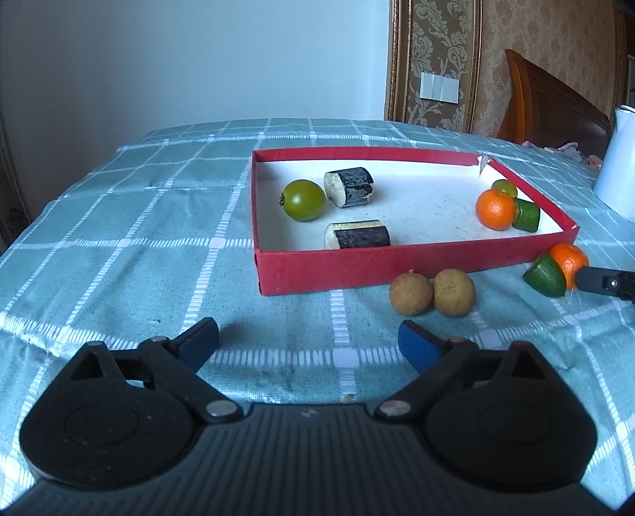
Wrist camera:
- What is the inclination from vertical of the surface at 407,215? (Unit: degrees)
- About 88°.
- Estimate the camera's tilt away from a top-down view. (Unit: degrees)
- About 52°.
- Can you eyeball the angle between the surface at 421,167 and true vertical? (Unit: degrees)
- About 35°.
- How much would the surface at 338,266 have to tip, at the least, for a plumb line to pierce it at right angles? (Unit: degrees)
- About 84°.
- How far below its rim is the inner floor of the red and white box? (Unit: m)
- About 0.030m.
